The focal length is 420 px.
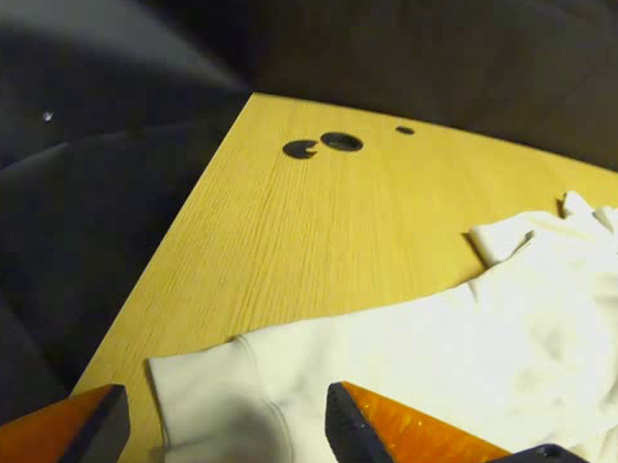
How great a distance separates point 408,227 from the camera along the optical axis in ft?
1.270

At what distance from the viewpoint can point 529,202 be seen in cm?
47.1

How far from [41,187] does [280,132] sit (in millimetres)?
336

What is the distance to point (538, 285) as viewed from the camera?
0.311m

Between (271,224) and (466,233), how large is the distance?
0.197 m

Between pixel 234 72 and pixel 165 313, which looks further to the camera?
pixel 234 72

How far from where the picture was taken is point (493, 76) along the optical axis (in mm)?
510

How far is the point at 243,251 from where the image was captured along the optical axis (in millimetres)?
319

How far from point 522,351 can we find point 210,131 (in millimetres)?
524

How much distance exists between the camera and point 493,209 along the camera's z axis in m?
0.443

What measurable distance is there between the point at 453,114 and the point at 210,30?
384mm

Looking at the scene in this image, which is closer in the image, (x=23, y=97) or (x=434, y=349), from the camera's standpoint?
(x=434, y=349)

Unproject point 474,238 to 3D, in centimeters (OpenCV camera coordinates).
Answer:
(16.5, 0.9, 38.4)

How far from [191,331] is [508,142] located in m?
0.602

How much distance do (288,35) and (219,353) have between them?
0.461 metres

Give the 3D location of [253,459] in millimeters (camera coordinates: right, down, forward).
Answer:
(-21, 129, 174)

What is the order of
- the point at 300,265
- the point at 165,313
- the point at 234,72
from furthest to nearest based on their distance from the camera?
1. the point at 234,72
2. the point at 300,265
3. the point at 165,313

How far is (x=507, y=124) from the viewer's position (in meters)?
0.580

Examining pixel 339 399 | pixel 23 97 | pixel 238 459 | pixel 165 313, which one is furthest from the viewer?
pixel 23 97

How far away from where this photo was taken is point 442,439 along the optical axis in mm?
102

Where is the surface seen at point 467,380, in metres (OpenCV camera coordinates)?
(0.109, 0.111, 0.242)

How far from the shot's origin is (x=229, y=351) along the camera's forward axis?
230mm

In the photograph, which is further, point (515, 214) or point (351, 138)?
point (351, 138)
